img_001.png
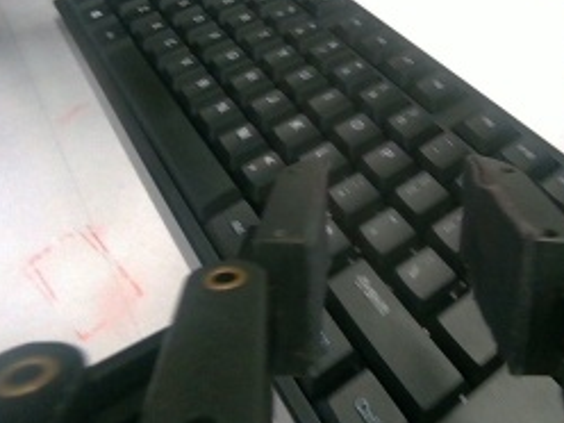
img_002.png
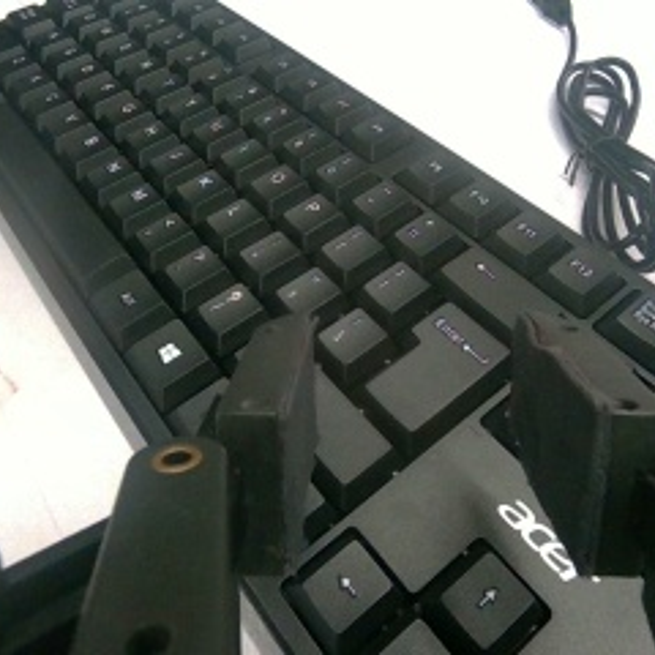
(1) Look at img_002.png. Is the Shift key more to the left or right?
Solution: right
